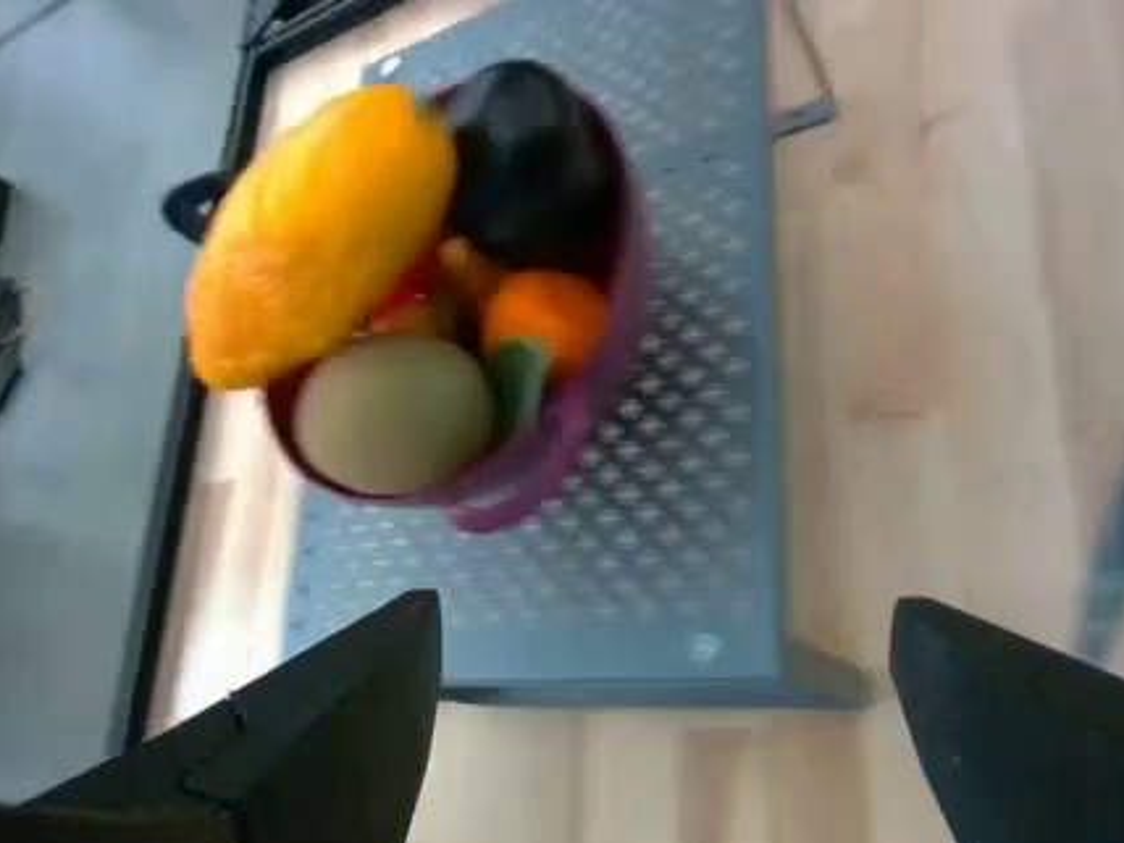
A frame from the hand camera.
In this image, the depth of the toy fruit located at (329, 214) is roughly 9 inches.
In this image, the depth of the purple plastic colander bowl is roughly 10 inches.
The span of the toy fruit located at (329, 214) from edge to edge is 2 inches.
From one end to the other, the toy fruit located at (329, 214) is roughly 4 inches.
